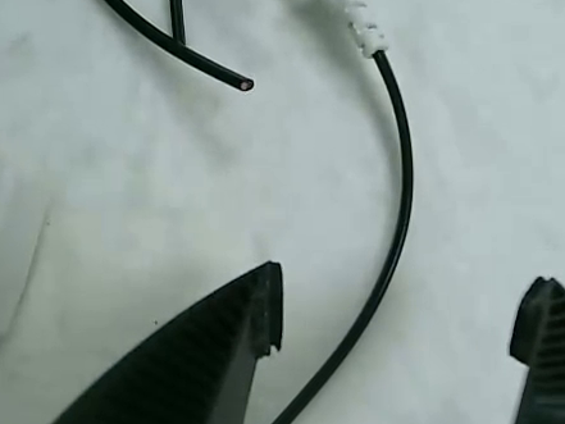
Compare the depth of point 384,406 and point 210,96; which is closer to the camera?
point 384,406
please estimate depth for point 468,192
16.6 centimeters
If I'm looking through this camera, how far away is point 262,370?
16.2 centimeters
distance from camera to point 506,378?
15.4 centimeters
